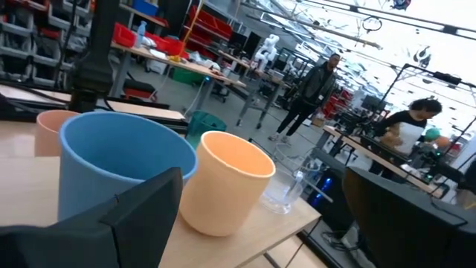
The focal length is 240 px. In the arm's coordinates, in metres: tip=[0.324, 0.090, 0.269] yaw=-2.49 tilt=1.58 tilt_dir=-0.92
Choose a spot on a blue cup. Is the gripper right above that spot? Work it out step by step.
Blue cup: at (120, 148)
Where the gripper would land: below the image
Gap right in the image ≈ -0.086 m
Gap up in the image ≈ 0.069 m
Image right, in the arm's axes = (cos(yaw), sin(yaw)) = (cos(-2.49), sin(-2.49)) = (-0.795, -0.606)
Image up, in the arm's axes = (-sin(yaw), cos(yaw)) = (0.606, -0.795)
Move = gap right * image right + gap up * image up = -0.086 * (-0.795, -0.606) + 0.069 * (0.606, -0.795) = (0.110, -0.003) m
Goal = tip + move = (0.324, 0.090) + (0.110, -0.003) = (0.434, 0.087) m
Distance to move = sqrt(0.110^2 + (-0.003)^2) = 0.110 m
Lined up (within 0.02 m)? 0.110 >= 0.02, so no
